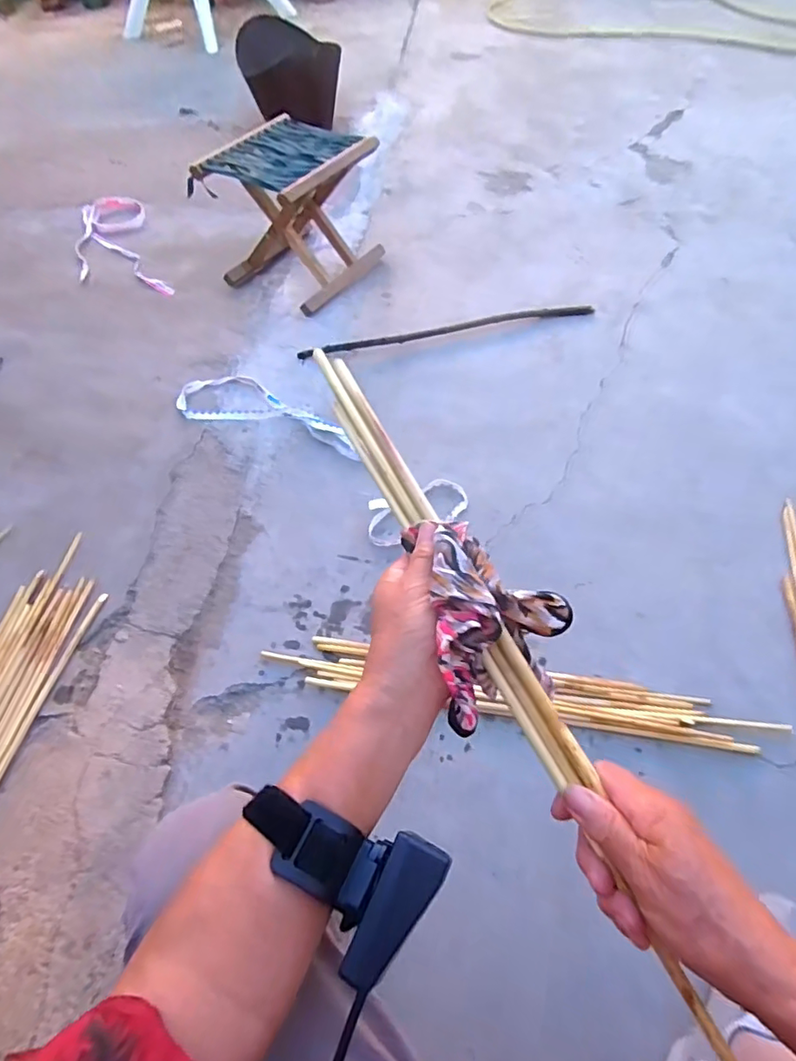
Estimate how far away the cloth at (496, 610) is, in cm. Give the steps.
Edge pixels: (447, 523), (470, 737)
Physical size ~ 14.0 cm
Size in the image = sqrt((470 - 447)**2 + (737 - 523)**2) = 215 px
Focal length ~ 560 px
Distance = focal length * physical size / size in the image = 560 * 14.0 / 215 = 36.5 cm
